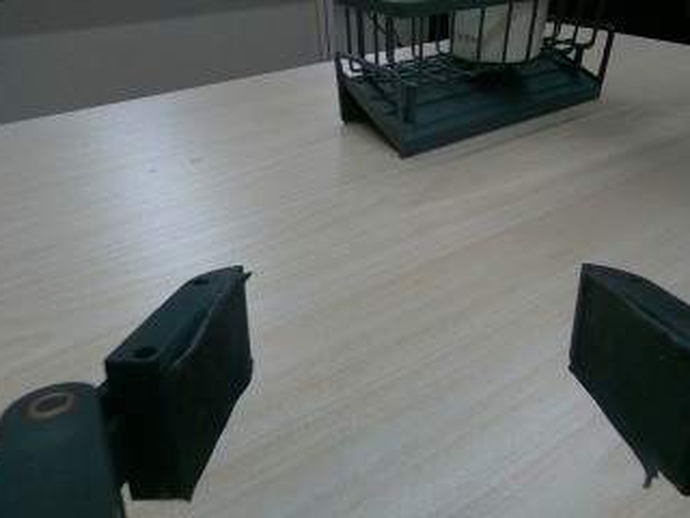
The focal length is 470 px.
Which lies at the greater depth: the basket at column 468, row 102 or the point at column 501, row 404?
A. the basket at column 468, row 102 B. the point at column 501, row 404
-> A
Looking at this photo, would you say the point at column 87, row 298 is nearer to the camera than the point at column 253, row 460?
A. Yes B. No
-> B
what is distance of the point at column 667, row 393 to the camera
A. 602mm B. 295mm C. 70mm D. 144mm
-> C
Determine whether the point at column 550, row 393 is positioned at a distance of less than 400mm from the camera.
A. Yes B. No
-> A
